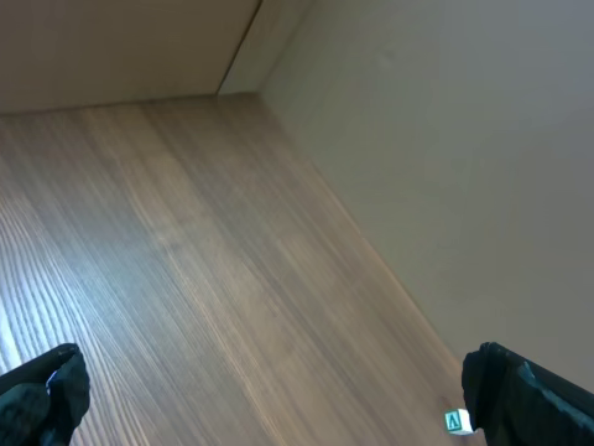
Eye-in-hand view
point [349, 289] z-depth: 67.5 centimetres.
point [510, 134] depth value: 56.3 centimetres.
point [550, 182] → point [446, 249] length: 18.8 centimetres.
point [563, 354] depth value: 60.1 centimetres.
